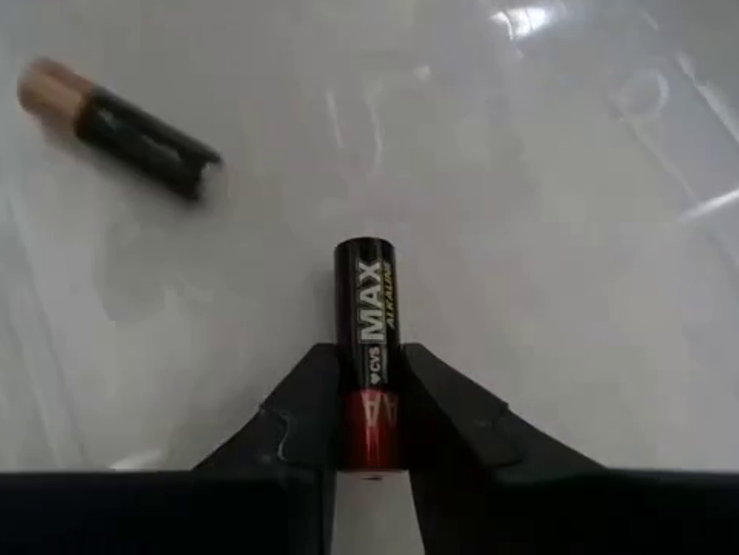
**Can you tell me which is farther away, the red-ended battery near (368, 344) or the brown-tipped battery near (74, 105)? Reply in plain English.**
As for the red-ended battery near (368, 344) and the brown-tipped battery near (74, 105), the farther away is the brown-tipped battery.

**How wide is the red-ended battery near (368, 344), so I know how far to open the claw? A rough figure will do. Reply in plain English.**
The red-ended battery near (368, 344) measures 1 centimeter across.

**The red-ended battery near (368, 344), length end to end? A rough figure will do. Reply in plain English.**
Physically, the red-ended battery near (368, 344) is about 4 centimeters in length.

